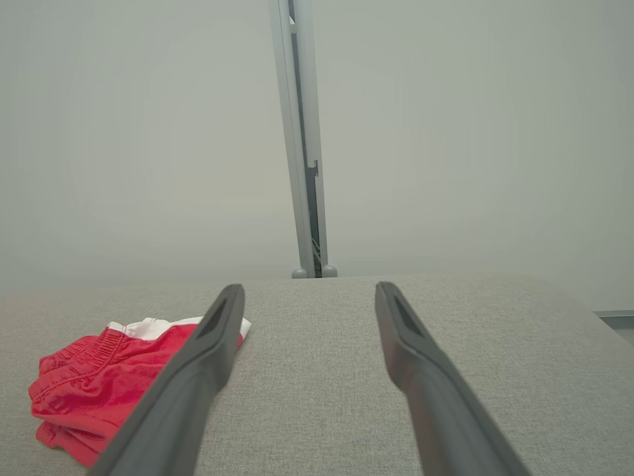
**Give me the depth of point <367, 201>. In metres, please. Roughly is fine. Leave out the unit.**
0.76

**Is it the case that point <252, 293> is closer to the camera than point <306, 24>? Answer yes or no.**
yes

**How much distance separates the camera from point <450, 73>? In metres, please. Roughly is fine. Leave out the unit.**
0.66

**Looking at this photo, would you say point <603, 444> is nearer to the camera than point <311, 133>? Answer yes or no.**
yes

**I'm wondering how far point <252, 293> is from point <306, 24>. In metres, please. Roughly is fine. Leave out the unit.**
0.52

**What's the length of the vector from point <367, 201> to point <311, 133>? In metres, please. Roughly is fine. Leave out the unit.**
0.20

**What distance is there between point <603, 444> and point <32, 56>? In metres, please. Roughly is fine. Leave out the unit.**
1.05

